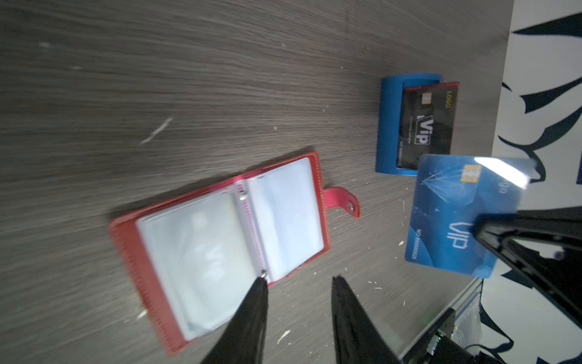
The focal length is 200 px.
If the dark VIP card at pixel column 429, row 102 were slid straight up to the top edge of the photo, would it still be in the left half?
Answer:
no
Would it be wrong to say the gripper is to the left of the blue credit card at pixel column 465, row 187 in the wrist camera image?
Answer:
no
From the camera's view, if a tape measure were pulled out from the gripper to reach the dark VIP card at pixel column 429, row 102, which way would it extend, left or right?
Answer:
right
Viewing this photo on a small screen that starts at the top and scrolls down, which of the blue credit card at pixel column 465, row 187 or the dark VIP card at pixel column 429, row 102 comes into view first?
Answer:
the dark VIP card
